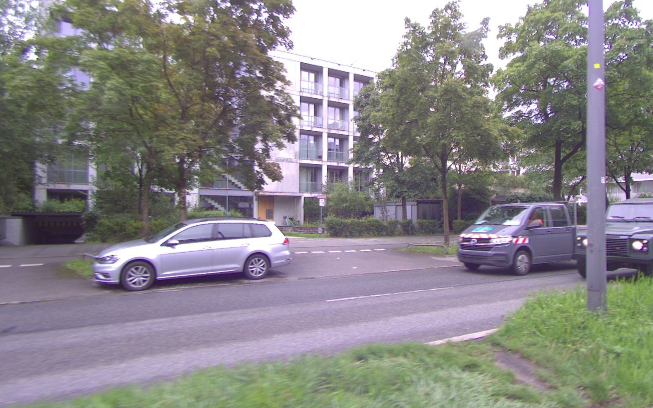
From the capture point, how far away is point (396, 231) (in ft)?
79.0

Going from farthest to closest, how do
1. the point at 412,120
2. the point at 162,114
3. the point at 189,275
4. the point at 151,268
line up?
the point at 412,120, the point at 162,114, the point at 189,275, the point at 151,268

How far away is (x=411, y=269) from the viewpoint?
1119 centimetres

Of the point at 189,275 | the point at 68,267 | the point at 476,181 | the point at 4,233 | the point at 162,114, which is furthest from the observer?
the point at 476,181

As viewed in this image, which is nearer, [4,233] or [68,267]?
[68,267]

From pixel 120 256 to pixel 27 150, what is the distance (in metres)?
10.7

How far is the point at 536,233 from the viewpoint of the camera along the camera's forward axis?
1066cm

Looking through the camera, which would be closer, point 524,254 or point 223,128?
point 524,254

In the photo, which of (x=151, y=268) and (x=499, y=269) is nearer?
(x=151, y=268)

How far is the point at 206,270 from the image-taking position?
945 cm

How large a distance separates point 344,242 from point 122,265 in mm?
10102

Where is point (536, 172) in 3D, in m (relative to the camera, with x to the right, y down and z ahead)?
(18.79, -2.71, 34.32)

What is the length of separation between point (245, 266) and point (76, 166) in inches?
1064

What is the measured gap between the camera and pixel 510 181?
1655 inches

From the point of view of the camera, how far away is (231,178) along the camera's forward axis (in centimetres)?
3493

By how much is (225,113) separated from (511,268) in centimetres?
1046

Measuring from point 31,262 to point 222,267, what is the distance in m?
5.57

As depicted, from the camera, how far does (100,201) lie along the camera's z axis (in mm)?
25112

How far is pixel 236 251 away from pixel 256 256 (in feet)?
1.74

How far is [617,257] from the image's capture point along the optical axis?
9.53 meters

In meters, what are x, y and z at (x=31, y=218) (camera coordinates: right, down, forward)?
(-18.28, 0.87, 25.40)

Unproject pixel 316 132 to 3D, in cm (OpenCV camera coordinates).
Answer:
(-90, -686, 3925)

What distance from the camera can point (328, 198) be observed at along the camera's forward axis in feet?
98.0
